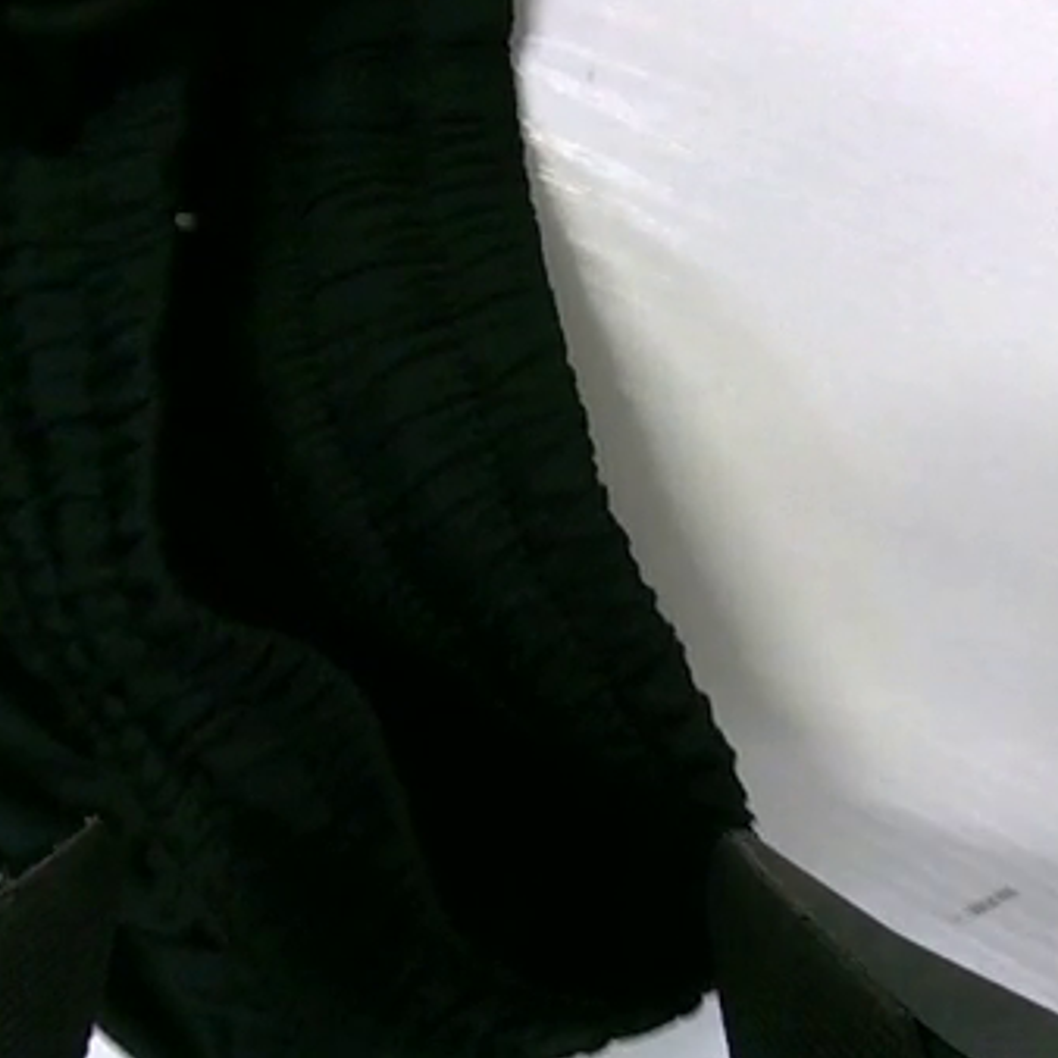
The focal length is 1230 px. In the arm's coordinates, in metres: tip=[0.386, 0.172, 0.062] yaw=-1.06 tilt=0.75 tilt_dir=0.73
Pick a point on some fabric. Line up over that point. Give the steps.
Fabric: at (42, 355)
Where the gripper would land: (461, 799)
Offset right in the picture ~ -0.064 m
Offset up in the picture ~ 0.066 m
Picture right, in the arm's axes = (cos(yaw), sin(yaw)) = (cos(-1.06), sin(-1.06)) = (0.489, -0.872)
Picture up, in the arm's axes = (-sin(yaw), cos(yaw)) = (0.872, 0.489)
Move = offset right * picture right + offset up * picture up = -0.064 * (0.489, -0.872) + 0.066 * (0.872, 0.489) = (0.026, 0.088) m
Target = tip + move = (0.386, 0.172) + (0.026, 0.088) = (0.412, 0.260) m
Length of the move = sqrt(0.026**2 + 0.088**2) = 0.092 m
Lined up already (within 0.02 m)? 0.092 >= 0.02, so no
